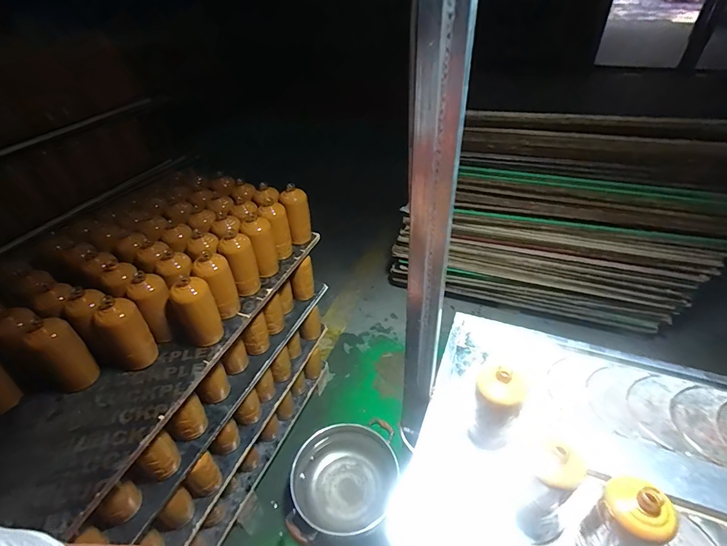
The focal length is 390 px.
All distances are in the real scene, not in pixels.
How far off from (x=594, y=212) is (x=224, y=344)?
1.39 metres

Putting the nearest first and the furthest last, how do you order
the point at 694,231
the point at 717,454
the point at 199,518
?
1. the point at 717,454
2. the point at 199,518
3. the point at 694,231

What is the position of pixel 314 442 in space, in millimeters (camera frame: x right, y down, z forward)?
(-164, 559, 1255)

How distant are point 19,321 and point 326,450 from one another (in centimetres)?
92.7

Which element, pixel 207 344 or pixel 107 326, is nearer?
pixel 107 326

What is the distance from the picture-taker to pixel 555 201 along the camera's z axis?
1511 mm

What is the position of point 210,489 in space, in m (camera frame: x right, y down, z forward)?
(-0.408, 0.578, 1.007)

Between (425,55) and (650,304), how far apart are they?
167.5 cm

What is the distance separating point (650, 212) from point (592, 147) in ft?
1.06

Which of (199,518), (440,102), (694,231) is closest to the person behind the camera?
(440,102)

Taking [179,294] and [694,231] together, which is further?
[694,231]

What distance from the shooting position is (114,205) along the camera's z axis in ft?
3.55

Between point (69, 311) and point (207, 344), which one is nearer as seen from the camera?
point (69, 311)

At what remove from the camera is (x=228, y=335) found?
0.93 m

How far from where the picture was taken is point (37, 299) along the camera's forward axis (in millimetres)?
803

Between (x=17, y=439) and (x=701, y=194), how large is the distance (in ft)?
6.43

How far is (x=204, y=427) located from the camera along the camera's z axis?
3.124 ft

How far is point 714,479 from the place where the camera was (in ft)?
2.17

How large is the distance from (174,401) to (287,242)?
524 millimetres

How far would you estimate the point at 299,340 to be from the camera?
1.37 m

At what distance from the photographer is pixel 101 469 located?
2.247 feet

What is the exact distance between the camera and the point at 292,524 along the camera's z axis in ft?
3.49

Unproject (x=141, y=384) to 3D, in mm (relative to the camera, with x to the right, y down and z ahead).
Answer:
(-484, 243, 825)
